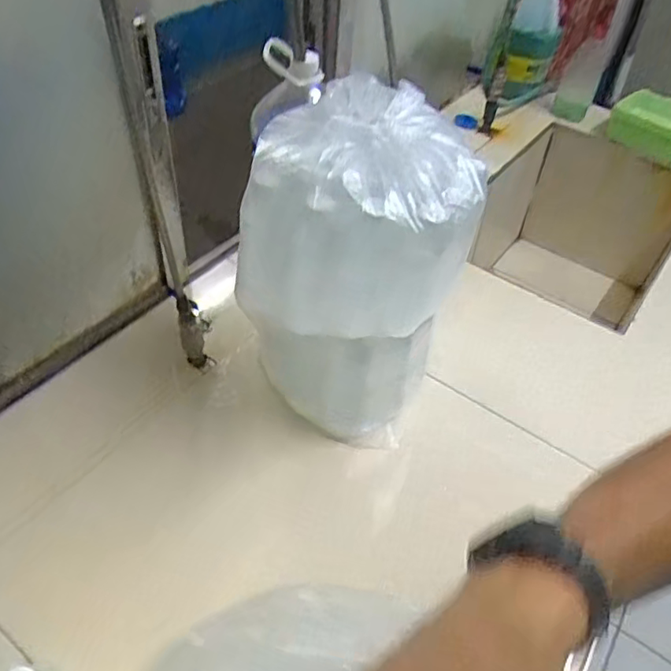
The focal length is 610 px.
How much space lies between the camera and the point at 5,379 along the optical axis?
843 millimetres

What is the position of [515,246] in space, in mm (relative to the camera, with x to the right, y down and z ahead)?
(608, -299, 2048)

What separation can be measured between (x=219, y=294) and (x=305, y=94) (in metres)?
0.374

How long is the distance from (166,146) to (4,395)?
1.387 ft

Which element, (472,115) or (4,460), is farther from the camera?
(472,115)

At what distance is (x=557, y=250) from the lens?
7.109ft

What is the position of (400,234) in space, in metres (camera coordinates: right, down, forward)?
(0.065, -0.101, 0.602)

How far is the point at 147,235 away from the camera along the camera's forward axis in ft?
3.032

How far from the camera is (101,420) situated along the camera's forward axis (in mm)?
906

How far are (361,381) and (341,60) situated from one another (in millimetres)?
619

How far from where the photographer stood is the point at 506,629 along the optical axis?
0.260m

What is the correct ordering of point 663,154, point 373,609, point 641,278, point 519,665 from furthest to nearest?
point 641,278
point 663,154
point 373,609
point 519,665

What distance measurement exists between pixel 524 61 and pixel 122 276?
1.446m

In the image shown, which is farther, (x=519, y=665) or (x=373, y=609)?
(x=373, y=609)

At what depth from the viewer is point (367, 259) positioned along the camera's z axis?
0.632m

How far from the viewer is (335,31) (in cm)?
100.4

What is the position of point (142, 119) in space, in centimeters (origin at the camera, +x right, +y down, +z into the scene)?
(-26.0, -29.2, 81.8)

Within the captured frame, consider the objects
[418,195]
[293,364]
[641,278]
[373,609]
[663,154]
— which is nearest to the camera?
[373,609]

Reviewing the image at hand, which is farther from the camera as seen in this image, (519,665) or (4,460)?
(4,460)

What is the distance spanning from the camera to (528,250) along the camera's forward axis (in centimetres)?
210.4

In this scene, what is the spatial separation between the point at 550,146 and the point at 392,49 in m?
0.576

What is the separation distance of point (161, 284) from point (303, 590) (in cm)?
71.4

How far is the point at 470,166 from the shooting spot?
667 millimetres
